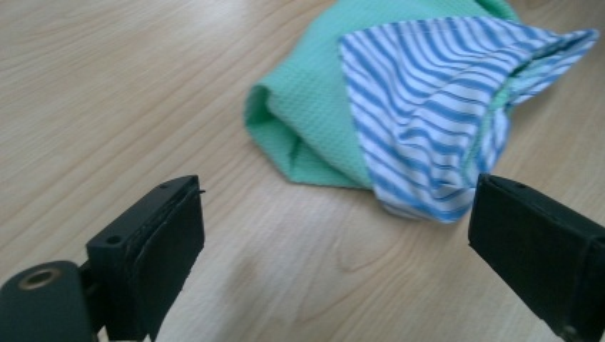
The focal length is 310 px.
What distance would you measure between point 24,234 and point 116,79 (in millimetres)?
93

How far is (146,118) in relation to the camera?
16.8 centimetres

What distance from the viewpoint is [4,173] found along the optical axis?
15.3cm

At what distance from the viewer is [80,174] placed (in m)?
0.153

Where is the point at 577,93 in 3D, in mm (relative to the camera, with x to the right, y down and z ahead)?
(162, -46, 182)

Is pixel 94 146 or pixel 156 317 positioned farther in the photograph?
pixel 94 146

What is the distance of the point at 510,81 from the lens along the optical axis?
154mm

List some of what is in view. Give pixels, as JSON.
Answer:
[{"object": "cloth", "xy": [400, 107]}]

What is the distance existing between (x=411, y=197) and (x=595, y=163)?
0.363ft

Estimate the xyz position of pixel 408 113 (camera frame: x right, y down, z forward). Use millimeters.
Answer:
(51, -28, 148)

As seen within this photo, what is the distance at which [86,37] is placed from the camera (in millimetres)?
193

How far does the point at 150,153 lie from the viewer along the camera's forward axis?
0.159m

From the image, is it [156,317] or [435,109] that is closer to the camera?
[156,317]

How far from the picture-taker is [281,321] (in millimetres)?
127

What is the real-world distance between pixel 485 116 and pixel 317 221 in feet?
0.303

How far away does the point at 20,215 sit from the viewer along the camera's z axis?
0.471 ft

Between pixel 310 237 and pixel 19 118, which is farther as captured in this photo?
pixel 19 118

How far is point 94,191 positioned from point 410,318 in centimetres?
15.6
